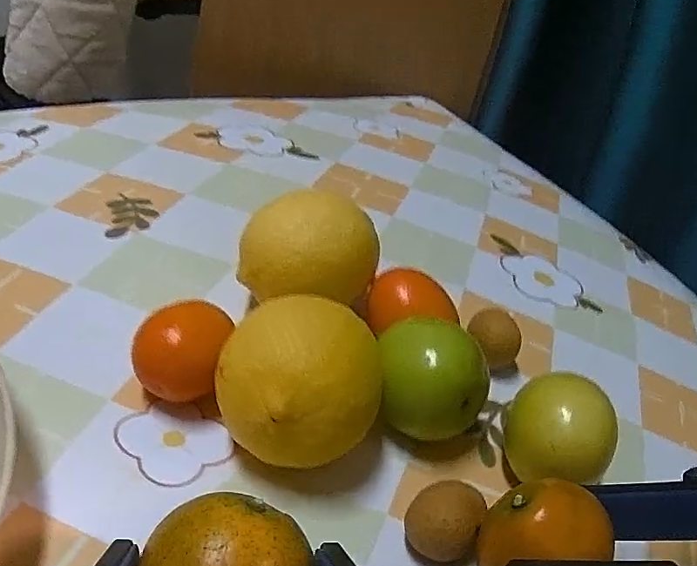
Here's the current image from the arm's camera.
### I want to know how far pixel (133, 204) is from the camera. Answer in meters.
0.351 m

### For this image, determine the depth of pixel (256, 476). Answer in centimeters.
21.8 cm

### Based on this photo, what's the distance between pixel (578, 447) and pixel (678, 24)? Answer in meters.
0.488 m

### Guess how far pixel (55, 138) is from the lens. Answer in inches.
16.1 in

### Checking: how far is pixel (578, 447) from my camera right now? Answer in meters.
0.225 m

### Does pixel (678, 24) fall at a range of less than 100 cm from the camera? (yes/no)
yes

